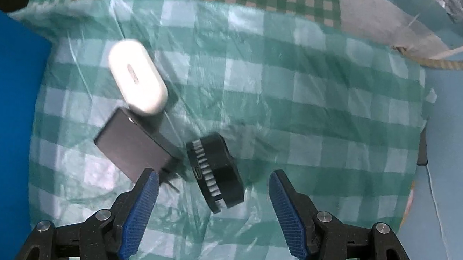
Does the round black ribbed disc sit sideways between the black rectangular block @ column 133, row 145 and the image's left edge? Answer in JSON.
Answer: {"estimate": "no"}
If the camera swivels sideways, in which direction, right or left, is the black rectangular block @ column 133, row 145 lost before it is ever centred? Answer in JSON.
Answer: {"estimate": "right"}
